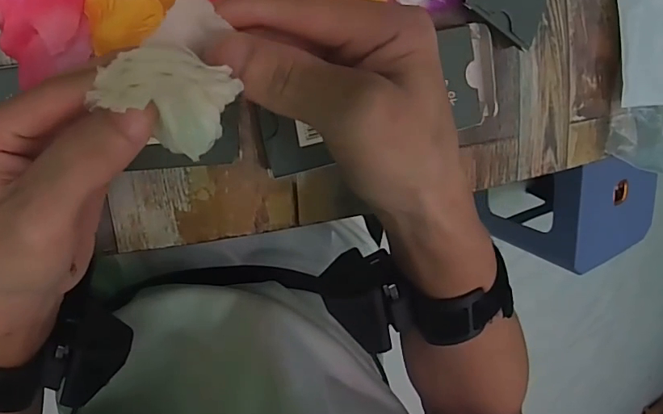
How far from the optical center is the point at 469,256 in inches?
8.71

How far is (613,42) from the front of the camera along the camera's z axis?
37.0 centimetres

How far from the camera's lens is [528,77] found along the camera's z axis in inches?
13.67

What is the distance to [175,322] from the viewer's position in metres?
0.293

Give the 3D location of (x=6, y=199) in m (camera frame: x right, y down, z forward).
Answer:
(-0.110, -0.001, 0.145)

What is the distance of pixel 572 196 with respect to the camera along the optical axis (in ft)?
2.717

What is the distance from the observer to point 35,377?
216 mm

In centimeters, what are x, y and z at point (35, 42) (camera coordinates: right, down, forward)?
(-14.8, -8.4, 21.0)

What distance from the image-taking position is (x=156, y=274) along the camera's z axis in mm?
364

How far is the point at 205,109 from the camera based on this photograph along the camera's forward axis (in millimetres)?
156

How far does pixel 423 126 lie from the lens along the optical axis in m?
0.172
